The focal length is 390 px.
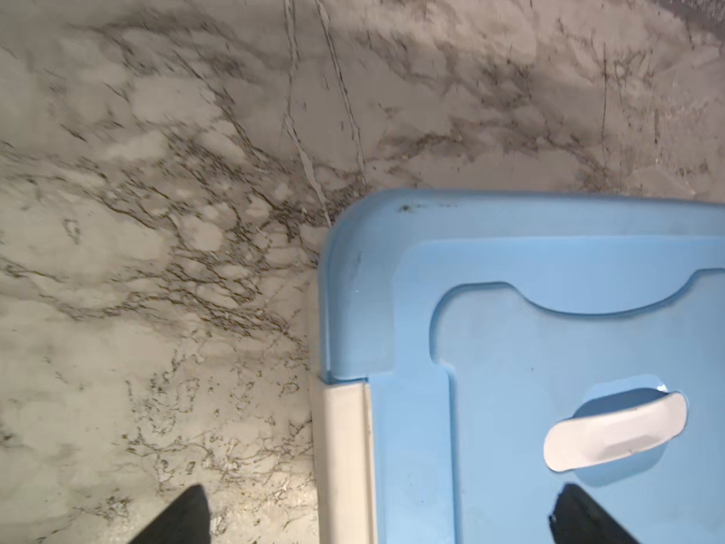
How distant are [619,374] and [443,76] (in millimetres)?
295

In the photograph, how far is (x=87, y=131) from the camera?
27.9 cm

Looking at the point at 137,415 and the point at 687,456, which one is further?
the point at 137,415

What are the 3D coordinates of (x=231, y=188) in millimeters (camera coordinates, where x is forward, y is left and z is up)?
(311, 101, 60)

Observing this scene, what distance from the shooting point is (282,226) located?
32.5 cm

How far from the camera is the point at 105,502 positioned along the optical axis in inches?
10.81

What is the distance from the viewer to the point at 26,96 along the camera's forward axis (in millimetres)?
268

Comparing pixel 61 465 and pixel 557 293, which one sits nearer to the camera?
pixel 557 293

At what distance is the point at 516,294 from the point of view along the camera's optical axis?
0.603ft

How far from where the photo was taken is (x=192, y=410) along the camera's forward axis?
29.7 centimetres

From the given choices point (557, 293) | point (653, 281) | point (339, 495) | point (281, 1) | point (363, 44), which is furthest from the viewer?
point (363, 44)

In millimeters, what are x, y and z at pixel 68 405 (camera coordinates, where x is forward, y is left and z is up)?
(268, 197, -85)

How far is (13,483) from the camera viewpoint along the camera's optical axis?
0.841ft

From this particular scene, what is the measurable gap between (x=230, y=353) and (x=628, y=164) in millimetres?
497

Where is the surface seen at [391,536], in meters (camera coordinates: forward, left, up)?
(0.155, -0.012, -0.101)

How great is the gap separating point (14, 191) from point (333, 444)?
266 mm

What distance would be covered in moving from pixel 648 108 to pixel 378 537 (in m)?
0.570

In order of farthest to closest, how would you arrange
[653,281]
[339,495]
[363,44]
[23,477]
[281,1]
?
[363,44], [281,1], [23,477], [653,281], [339,495]

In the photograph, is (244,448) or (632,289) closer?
(632,289)

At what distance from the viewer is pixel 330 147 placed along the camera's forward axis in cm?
34.1

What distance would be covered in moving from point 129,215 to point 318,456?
224mm

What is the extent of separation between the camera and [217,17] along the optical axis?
31.1 cm

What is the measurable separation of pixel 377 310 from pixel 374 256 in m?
0.020
